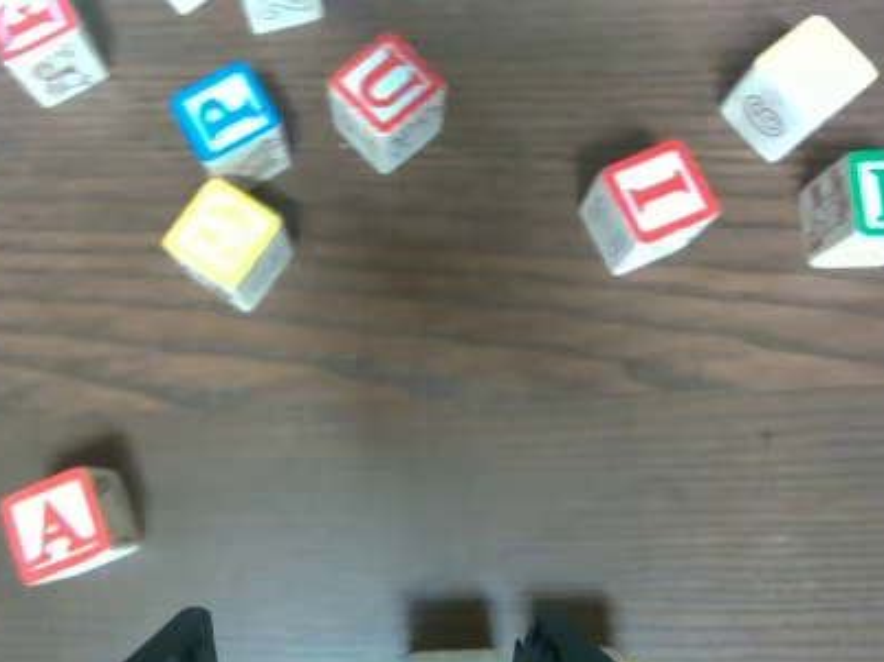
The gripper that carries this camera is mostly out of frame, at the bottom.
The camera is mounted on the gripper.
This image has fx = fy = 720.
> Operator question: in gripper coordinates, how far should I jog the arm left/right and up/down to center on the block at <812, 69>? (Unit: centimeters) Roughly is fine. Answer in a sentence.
The in-plane displacement from the gripper axis to the block at <812, 69> amounts to 15 centimeters right and 7 centimeters up.
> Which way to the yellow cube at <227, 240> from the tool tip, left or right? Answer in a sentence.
The yellow cube at <227, 240> lies to the gripper's left.
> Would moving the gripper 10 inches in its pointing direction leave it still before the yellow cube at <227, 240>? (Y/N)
N
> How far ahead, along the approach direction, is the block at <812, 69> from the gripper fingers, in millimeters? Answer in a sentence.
The approach depth from the fingertips to the block at <812, 69> is about 190 millimeters.
